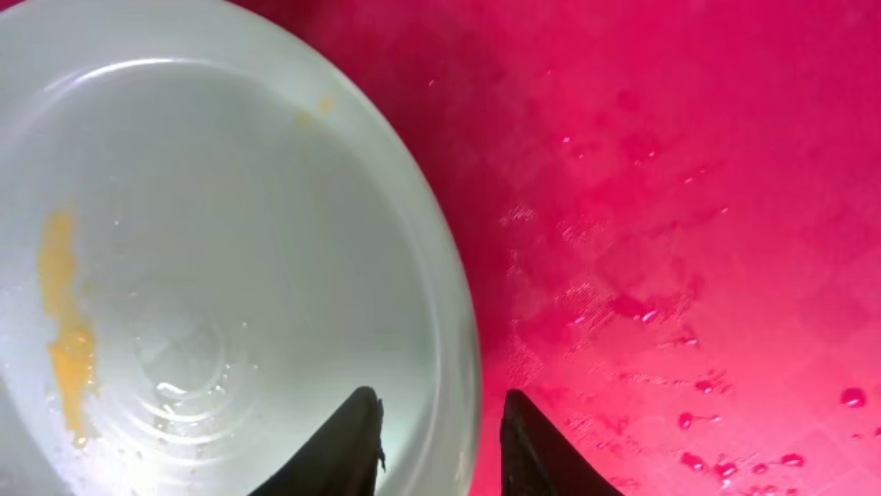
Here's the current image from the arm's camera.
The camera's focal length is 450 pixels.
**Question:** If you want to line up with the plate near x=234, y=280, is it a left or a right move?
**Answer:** Left, that's it.

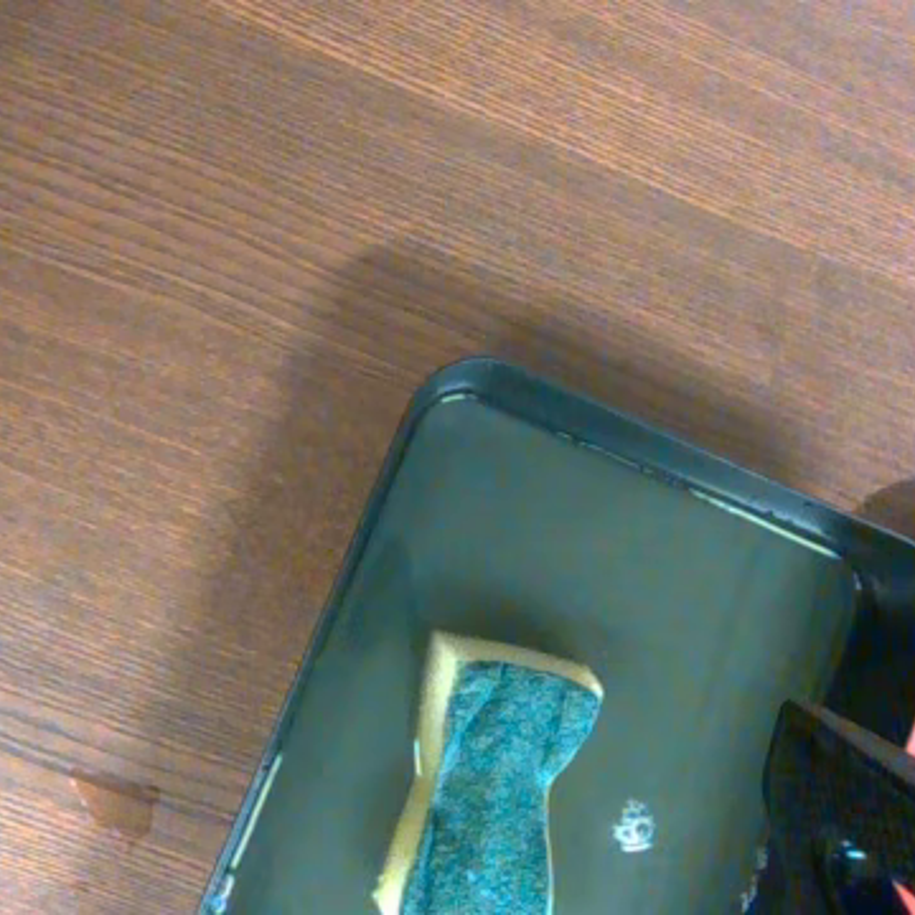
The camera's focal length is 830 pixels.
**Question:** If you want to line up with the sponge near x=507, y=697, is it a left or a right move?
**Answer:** Right, that's it.

